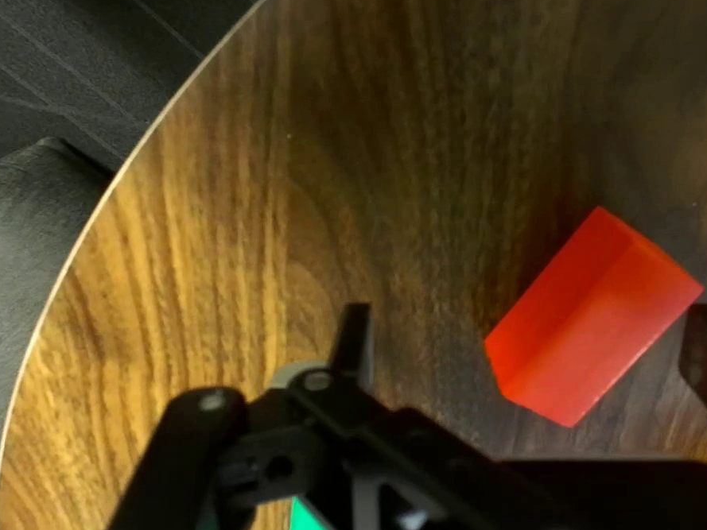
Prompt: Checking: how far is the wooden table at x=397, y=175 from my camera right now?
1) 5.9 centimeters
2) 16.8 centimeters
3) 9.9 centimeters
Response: 2)

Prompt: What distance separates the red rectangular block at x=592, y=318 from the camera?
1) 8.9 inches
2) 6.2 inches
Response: 2)

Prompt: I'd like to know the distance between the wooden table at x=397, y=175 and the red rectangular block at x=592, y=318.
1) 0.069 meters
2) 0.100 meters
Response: 1)

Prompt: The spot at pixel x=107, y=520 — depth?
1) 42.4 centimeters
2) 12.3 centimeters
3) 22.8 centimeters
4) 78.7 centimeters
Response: 3)

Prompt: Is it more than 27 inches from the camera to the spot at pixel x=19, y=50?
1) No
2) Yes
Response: 2)

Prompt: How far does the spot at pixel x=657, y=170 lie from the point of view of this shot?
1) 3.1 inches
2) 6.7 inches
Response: 2)

